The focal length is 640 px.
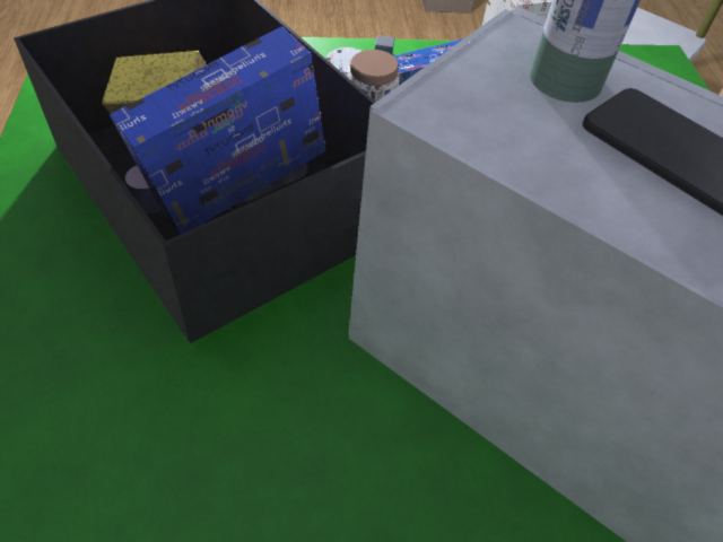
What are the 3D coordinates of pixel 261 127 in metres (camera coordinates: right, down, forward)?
(-0.111, -0.160, 0.706)

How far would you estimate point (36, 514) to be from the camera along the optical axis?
594 millimetres

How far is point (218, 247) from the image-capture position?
63.5 cm

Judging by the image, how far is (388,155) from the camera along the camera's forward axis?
502 mm

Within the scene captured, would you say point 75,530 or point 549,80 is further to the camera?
point 75,530

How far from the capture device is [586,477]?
23.32 inches

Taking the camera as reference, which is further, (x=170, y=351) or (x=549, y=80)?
(x=170, y=351)

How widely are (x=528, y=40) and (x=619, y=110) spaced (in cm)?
11.8

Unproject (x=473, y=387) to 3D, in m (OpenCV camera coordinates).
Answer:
(0.111, 0.115, 0.626)

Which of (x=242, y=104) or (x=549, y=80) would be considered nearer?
(x=549, y=80)

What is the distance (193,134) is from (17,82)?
6.916 feet

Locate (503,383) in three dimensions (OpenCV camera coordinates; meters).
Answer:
(0.131, 0.104, 0.589)

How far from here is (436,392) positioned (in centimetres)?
68.0

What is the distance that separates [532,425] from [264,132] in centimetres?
42.1

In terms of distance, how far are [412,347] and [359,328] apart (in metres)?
0.075

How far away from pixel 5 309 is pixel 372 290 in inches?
16.93

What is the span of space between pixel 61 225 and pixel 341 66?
0.435 meters

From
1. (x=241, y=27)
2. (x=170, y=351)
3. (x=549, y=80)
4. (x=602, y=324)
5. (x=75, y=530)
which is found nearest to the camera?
(x=602, y=324)

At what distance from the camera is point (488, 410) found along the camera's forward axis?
0.634 meters

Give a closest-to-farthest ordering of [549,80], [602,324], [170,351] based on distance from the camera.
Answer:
[602,324], [549,80], [170,351]

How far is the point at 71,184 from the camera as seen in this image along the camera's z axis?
85.9cm

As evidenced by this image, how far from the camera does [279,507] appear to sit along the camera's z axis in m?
0.612

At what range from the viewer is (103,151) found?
2.949 ft
